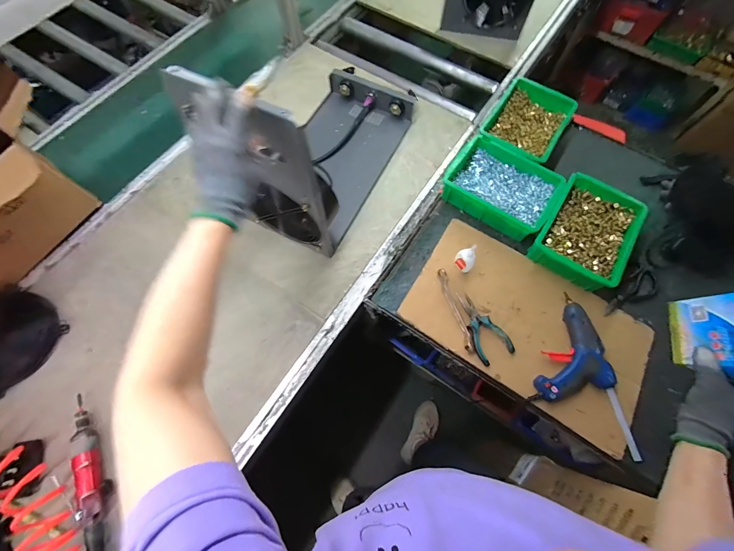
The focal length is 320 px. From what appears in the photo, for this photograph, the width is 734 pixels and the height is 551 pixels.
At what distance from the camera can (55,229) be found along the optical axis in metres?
0.738

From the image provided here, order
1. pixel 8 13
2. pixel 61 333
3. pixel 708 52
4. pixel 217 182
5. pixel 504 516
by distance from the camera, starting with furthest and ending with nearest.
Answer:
pixel 708 52 > pixel 61 333 > pixel 8 13 > pixel 217 182 > pixel 504 516

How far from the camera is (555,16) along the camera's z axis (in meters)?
1.085

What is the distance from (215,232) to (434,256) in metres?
0.497

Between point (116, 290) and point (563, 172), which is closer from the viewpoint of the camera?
point (116, 290)

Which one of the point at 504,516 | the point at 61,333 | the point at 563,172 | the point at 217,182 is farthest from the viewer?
the point at 563,172

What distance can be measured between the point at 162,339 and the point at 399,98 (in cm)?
84.2

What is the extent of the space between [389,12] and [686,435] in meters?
1.357

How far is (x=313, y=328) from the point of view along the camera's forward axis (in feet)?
2.370

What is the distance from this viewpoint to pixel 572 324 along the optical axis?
666 millimetres

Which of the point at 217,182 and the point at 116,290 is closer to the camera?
the point at 217,182

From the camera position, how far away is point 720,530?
387 mm

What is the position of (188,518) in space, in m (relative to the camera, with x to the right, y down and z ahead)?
(-0.108, 0.148, 0.197)

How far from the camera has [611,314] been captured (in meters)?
0.707

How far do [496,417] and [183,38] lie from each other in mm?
1544

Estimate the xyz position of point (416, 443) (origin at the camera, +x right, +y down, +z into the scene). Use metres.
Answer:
(0.180, 0.612, 1.179)

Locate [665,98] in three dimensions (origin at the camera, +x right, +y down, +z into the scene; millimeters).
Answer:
(1548, -913, 1676)

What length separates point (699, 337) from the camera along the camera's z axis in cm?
44.8

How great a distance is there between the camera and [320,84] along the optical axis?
3.147ft

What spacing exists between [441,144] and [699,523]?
85.3 centimetres

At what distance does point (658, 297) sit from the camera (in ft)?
2.296

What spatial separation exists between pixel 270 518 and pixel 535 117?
1.017 m

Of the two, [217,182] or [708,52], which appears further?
[708,52]
